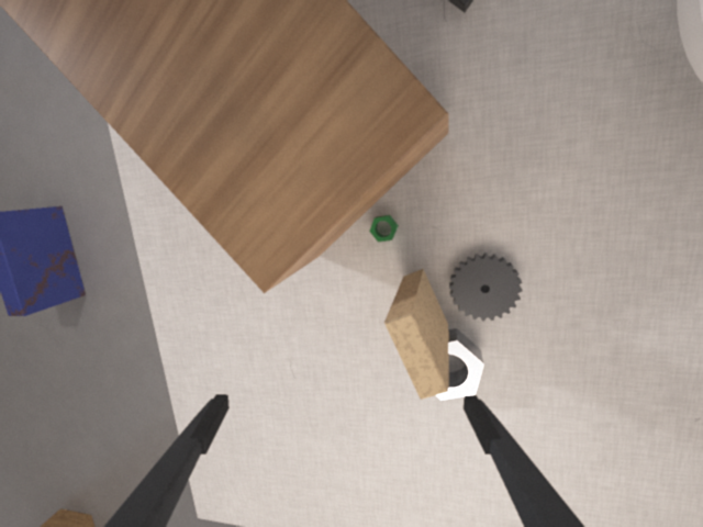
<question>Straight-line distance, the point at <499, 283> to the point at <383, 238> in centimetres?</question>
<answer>About 8 cm.</answer>
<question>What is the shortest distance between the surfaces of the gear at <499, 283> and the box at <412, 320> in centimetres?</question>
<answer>About 1 cm.</answer>
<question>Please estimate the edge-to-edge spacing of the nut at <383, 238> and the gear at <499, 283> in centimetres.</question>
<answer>About 4 cm.</answer>
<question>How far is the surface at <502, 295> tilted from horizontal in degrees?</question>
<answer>About 0 deg.</answer>
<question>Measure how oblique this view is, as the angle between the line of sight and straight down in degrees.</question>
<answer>About 20 deg.</answer>
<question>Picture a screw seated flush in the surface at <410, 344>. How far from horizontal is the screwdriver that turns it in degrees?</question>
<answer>About 90 deg.</answer>
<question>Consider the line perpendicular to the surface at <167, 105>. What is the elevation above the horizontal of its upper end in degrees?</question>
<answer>About 90 deg.</answer>
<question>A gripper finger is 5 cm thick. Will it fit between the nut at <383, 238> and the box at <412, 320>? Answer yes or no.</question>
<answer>No.</answer>
